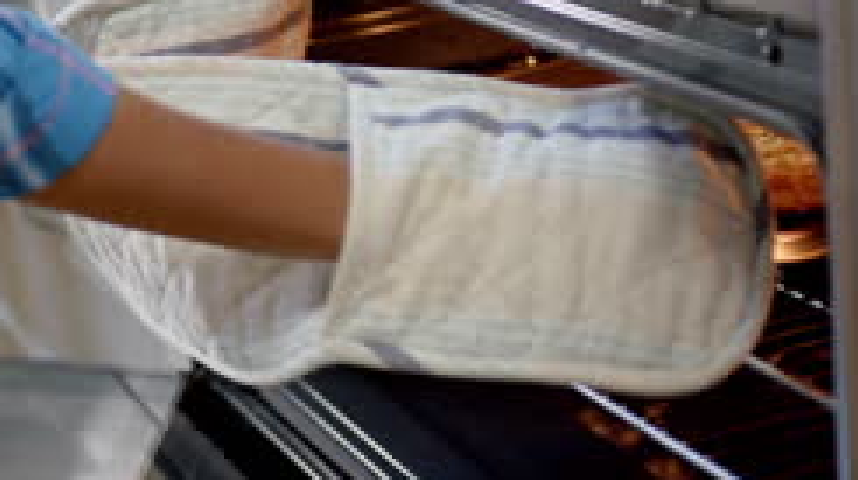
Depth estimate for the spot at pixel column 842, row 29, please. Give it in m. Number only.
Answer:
1.51
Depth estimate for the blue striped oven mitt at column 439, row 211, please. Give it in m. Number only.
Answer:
1.63
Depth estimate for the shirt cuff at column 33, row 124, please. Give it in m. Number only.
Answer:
1.53
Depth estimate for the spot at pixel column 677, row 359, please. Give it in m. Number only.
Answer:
1.62
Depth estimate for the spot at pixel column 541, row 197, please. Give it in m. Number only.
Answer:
1.63
